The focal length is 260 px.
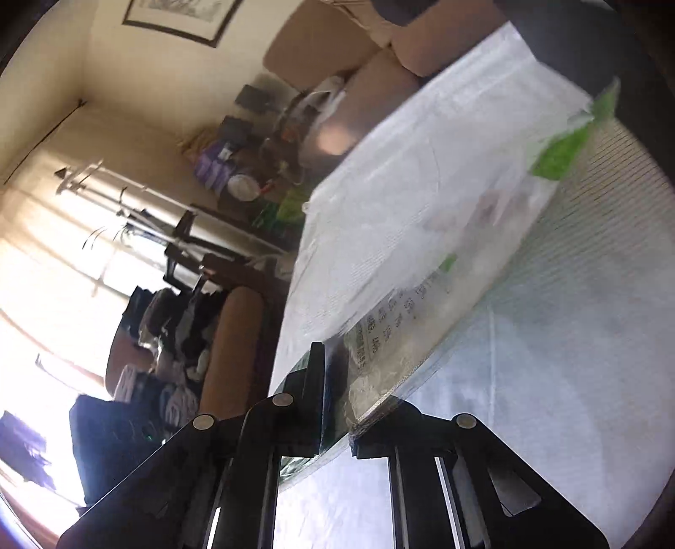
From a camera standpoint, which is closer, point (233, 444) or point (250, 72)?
point (233, 444)

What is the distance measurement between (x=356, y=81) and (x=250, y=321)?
104.5 centimetres

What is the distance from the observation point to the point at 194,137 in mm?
1625

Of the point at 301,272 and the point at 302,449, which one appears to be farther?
the point at 301,272

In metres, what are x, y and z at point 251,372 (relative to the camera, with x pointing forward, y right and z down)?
(0.818, -0.274, 0.317)

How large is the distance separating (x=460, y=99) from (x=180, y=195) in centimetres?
182.4

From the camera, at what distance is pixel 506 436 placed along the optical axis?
0.356 feet

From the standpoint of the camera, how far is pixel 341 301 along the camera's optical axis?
0.304 meters

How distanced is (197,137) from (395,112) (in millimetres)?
1833

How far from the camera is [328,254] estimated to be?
1.253 ft

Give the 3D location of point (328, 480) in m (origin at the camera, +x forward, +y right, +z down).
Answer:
(0.209, -0.003, 0.207)

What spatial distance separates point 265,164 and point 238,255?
2.198 ft

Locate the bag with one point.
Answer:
(422,320)

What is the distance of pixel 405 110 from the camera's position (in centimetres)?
36.1

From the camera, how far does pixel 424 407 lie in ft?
0.557

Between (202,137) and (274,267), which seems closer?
(274,267)

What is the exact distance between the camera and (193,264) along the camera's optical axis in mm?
1128

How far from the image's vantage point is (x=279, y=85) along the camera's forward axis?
1331 mm
